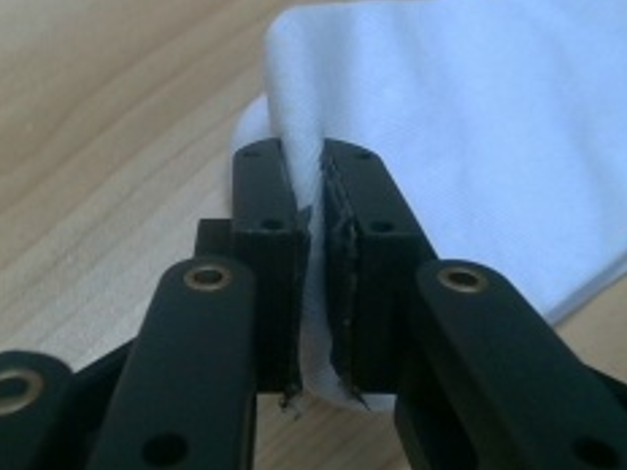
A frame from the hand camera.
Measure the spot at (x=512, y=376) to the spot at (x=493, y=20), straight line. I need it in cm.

14.0

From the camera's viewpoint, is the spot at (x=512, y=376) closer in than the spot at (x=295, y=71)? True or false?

true

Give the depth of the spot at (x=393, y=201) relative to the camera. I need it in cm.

9.3

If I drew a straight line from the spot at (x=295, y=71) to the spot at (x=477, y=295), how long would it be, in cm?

7.6

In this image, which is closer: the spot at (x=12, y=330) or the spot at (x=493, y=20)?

spot at (x=12, y=330)

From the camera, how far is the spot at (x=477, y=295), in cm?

7.6

